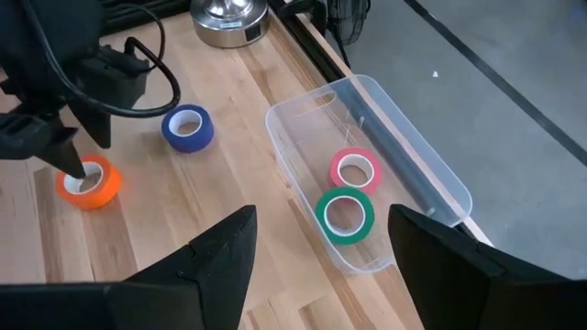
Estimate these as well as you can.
distance from point <98, 79> to the pink roll at pixel <356, 170> (millimeters)? Tell me briefly. roughly 280 millimeters
distance from the blue roll at pixel <188, 128> to the green roll at pixel <346, 213> (millimeters)? Tell me briefly. roughly 238 millimeters
distance from point <342, 142> to point <379, 51> (millimeters)? Tell me briefly. roughly 1517 millimeters
distance from point <276, 170> to point <344, 109> (millimeters)? Tell me briefly. roughly 135 millimeters
distance from point <389, 153> to point <326, 276> (millimeters)? Tell me briefly. roughly 168 millimeters
